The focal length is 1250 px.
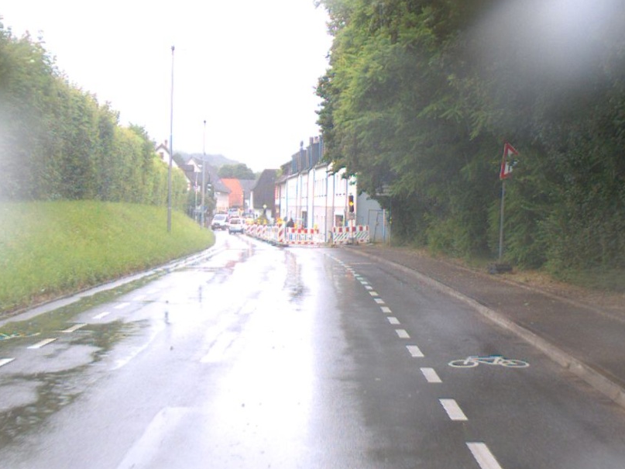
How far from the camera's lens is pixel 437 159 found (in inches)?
1563

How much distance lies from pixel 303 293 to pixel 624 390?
208 ft

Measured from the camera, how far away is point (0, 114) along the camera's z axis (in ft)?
104

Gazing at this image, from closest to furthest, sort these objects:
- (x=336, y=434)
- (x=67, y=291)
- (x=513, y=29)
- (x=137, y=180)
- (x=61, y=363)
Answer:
(x=336, y=434), (x=61, y=363), (x=513, y=29), (x=67, y=291), (x=137, y=180)

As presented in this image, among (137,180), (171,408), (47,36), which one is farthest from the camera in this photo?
(137,180)

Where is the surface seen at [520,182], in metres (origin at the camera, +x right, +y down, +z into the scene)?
(4.75, -1.14, 28.46)

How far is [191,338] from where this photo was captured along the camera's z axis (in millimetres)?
14911

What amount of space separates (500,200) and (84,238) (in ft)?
34.9

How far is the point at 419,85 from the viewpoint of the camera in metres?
31.3

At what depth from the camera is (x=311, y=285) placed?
73704 millimetres

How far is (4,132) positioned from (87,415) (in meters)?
24.0

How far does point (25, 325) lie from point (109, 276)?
25.0 ft

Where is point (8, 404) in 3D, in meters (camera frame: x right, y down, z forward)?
(-2.36, 1.25, 9.81)

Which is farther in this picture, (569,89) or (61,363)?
(569,89)

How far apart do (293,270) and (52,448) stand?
66286 mm

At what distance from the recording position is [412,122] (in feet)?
101

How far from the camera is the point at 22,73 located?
33.1 m

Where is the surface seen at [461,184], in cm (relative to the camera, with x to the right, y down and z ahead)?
(412, -133, 3419)

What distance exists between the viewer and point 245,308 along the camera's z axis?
19.2m

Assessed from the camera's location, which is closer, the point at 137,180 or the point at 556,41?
the point at 556,41

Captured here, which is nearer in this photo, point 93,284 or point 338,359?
point 338,359

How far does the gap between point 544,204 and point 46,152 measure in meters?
16.0

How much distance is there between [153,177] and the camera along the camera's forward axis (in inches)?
3153
